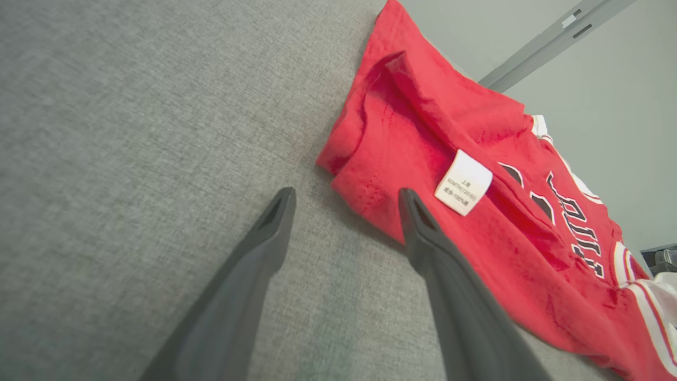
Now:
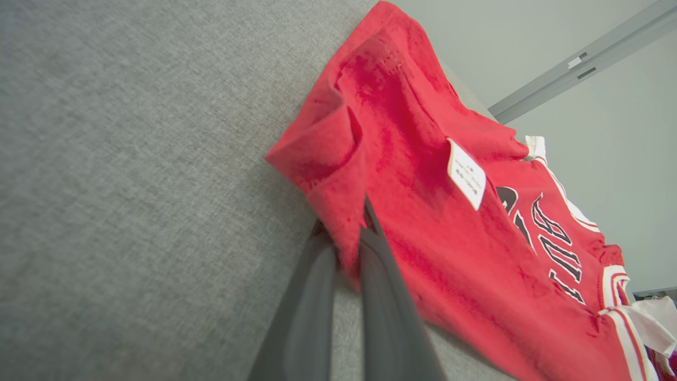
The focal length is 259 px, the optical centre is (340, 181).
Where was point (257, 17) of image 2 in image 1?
[201, 23]
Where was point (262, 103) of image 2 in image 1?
[210, 121]
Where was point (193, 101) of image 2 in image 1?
[130, 132]
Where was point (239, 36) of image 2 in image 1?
[180, 48]
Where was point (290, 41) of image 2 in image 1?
[241, 43]
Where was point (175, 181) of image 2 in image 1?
[115, 225]
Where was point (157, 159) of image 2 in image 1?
[93, 205]
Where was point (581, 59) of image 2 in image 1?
[575, 17]
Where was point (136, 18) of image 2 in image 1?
[59, 48]
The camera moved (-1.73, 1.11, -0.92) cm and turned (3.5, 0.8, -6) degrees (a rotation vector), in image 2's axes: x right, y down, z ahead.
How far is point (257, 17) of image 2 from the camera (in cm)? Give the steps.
Match in image 1: (201, 23)
Lens distortion: small
With the camera's turn undone = (201, 23) rotated by (-3.5, -0.8, 6) degrees = (217, 30)
Shift in x = 217 - 257 = -40 px
Pixels from centre = 217 - 340 = -123 px
Depth = (focal length × move right - pixels from centre × move ahead) / shift = (259 × (-1.73) - (-123) × (-0.92)) / (-40) = (-448.07 - 113.16) / (-40) = -561.23 / (-40) = 14.0 cm
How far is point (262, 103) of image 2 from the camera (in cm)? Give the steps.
Match in image 1: (210, 121)
Lens distortion: small
With the camera's turn undone = (210, 121) rotated by (-3.5, -0.8, 6) degrees = (213, 124)
Shift in x = 213 - 262 = -49 px
Pixels from centre = 213 - 340 = -127 px
Depth = (focal length × move right - pixels from centre × move ahead) / shift = (259 × (-1.73) - (-127) × (-0.92)) / (-49) = (-448.07 - 116.84) / (-49) = -564.91 / (-49) = 11.5 cm
